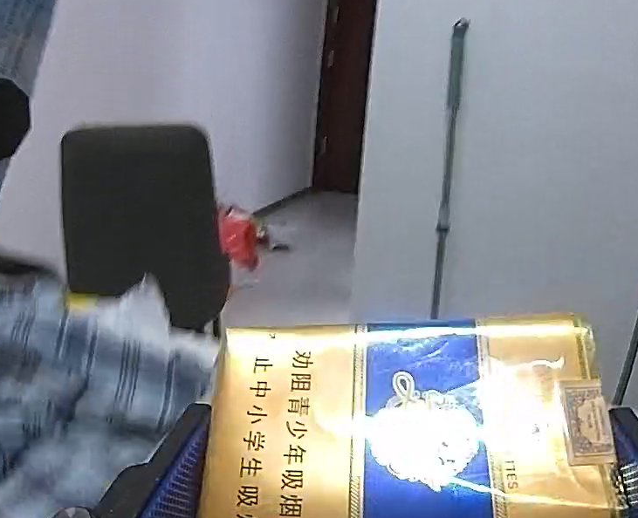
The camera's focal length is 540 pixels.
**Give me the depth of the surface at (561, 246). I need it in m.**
1.32 metres

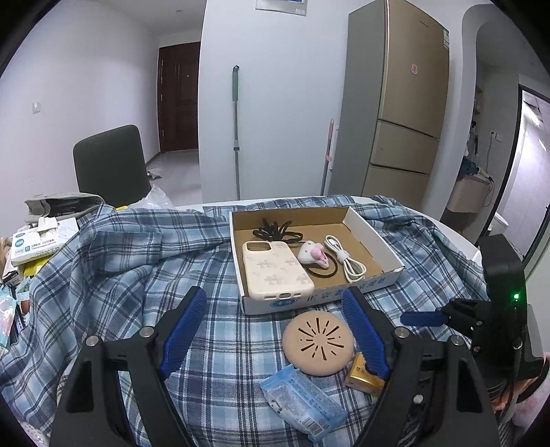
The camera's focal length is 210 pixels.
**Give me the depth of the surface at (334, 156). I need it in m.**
1.43 metres

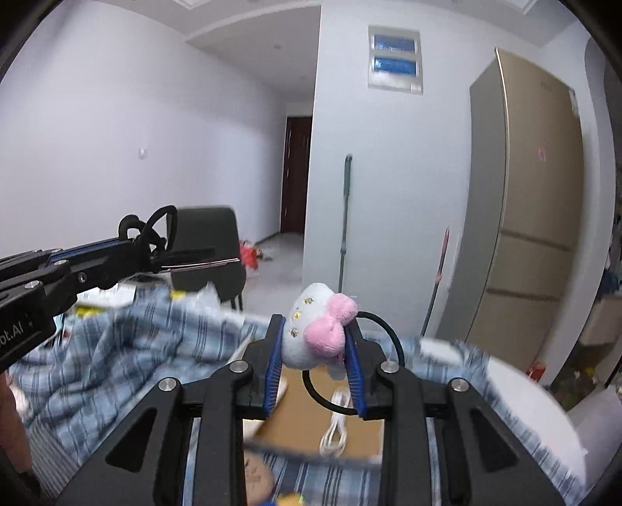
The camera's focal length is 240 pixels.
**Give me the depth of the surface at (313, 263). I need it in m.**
1.50 metres

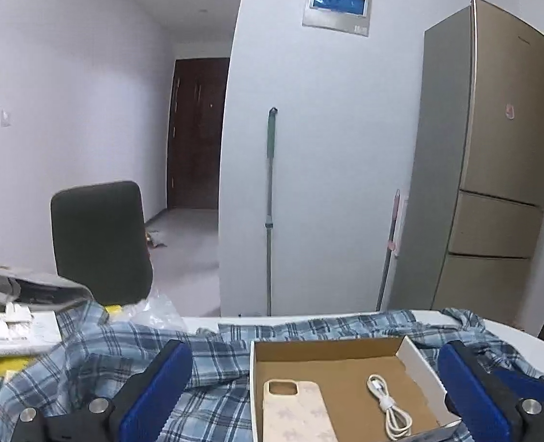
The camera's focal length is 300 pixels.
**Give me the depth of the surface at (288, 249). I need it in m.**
1.50 metres

